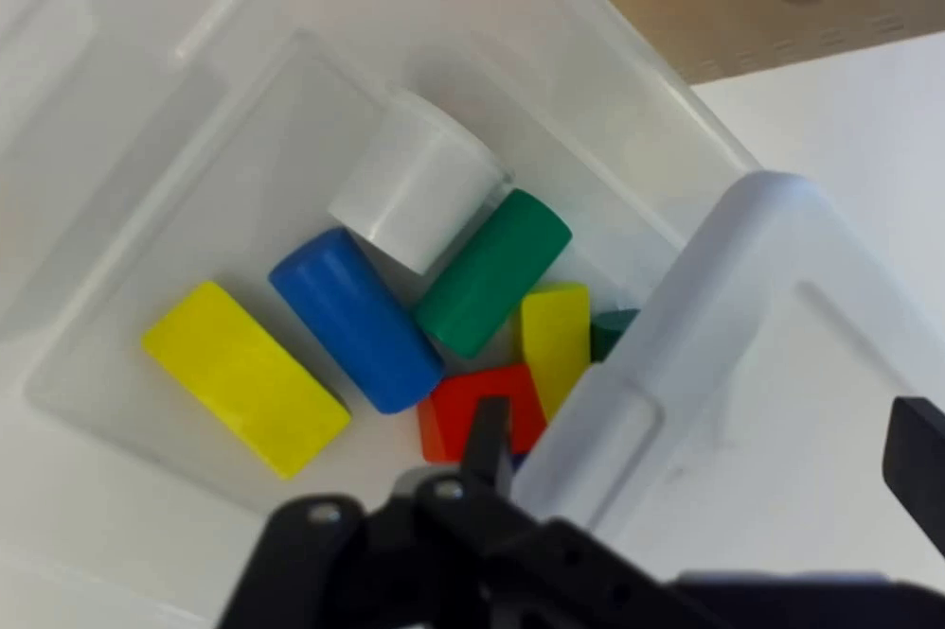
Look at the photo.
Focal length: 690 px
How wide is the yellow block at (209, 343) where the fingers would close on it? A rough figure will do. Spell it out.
One inch
